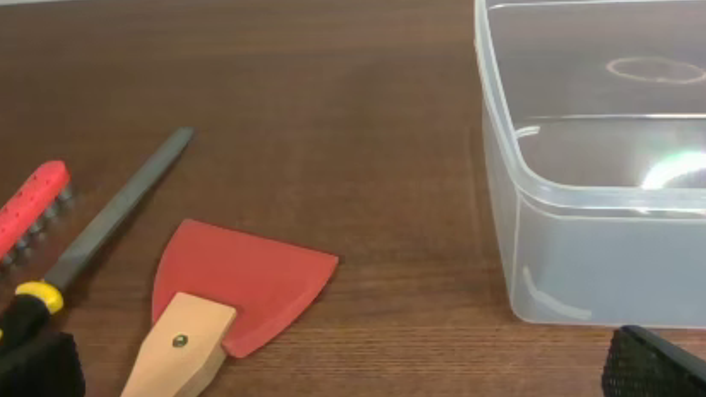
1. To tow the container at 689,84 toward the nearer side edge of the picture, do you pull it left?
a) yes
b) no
b
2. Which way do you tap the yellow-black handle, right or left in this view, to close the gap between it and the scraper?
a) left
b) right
b
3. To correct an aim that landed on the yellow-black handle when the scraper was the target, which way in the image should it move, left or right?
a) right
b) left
a
